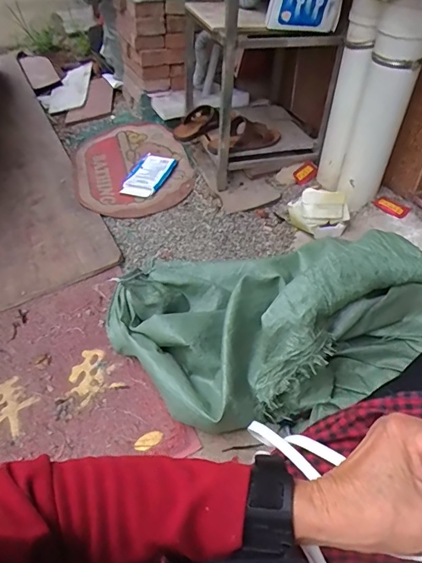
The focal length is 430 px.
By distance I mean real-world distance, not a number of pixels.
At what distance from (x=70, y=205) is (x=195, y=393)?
766mm

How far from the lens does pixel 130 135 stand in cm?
157.3

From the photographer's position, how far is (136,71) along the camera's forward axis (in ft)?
5.13

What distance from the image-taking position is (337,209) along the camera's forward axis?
1.09 m

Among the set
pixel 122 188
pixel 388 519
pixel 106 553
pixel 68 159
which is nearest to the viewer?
pixel 388 519

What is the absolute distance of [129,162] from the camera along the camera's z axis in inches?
58.33

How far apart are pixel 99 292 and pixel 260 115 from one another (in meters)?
0.88

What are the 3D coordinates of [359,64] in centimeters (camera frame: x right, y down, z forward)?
(35.2, -51.6, 101.7)

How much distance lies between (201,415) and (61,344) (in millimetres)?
397

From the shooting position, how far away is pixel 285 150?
1.36 m

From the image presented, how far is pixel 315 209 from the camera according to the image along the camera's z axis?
42.79 inches

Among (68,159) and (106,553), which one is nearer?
(106,553)

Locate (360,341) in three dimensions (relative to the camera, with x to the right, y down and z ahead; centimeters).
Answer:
(29.9, 12.0, 86.1)

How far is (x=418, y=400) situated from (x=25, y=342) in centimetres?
86.5

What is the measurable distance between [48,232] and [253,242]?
1.862 ft

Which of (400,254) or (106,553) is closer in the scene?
(106,553)

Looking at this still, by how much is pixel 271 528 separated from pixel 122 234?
101.6cm

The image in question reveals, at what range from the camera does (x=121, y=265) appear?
1118 millimetres

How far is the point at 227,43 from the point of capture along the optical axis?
105.0 centimetres

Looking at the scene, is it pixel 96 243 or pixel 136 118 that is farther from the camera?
pixel 136 118

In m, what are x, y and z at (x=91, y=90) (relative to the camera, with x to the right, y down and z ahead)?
(-0.528, -0.842, 1.889)

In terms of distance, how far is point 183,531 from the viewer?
0.938ft

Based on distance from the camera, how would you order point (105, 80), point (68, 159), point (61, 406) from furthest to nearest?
point (105, 80) → point (68, 159) → point (61, 406)
